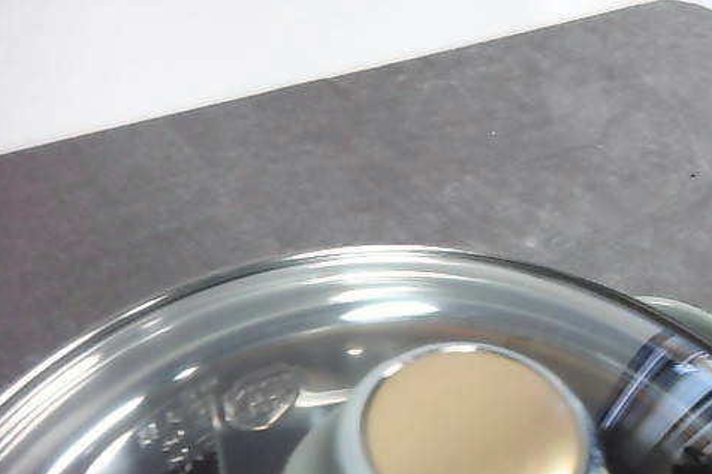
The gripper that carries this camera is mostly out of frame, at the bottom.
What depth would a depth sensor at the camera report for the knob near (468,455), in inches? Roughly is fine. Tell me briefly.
Close to 5 inches.
